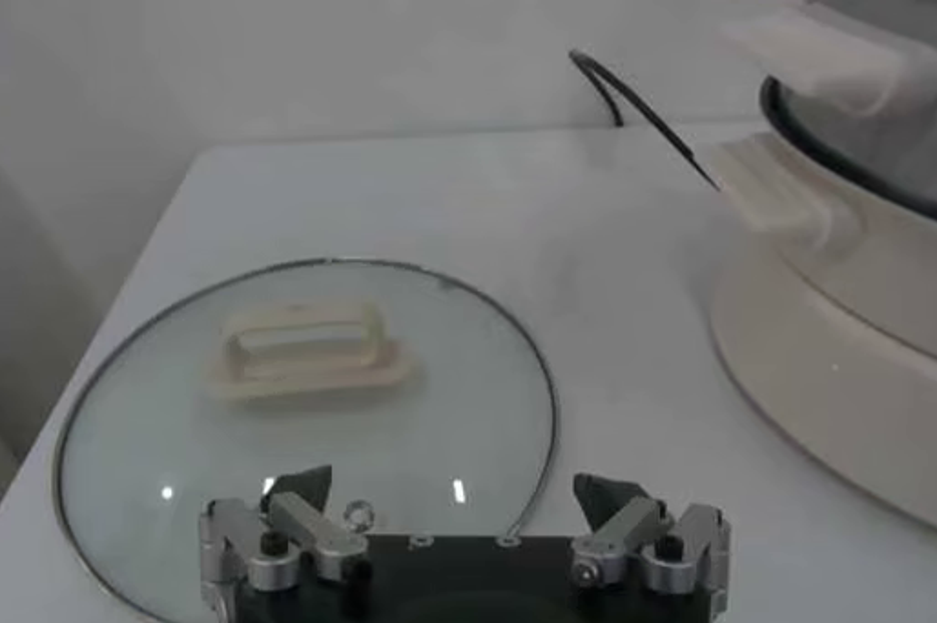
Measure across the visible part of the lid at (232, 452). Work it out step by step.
Physical span ≈ 27.8 cm
Edge pixels: (58, 512), (536, 350)
Span in the image = √((536 - 58)² + (512 - 350)²) = 505 px
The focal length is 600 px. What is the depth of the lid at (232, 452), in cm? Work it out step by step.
Depth = focal length · physical span / span in the image = 600 · 27.8 / 505 = 33.0 cm
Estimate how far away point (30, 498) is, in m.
0.306
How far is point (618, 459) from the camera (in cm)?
32.0
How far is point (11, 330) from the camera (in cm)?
75.1
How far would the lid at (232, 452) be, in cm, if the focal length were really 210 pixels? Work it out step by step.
Depth = focal length · physical span / span in the image = 210 · 27.8 / 505 = 11.6 cm
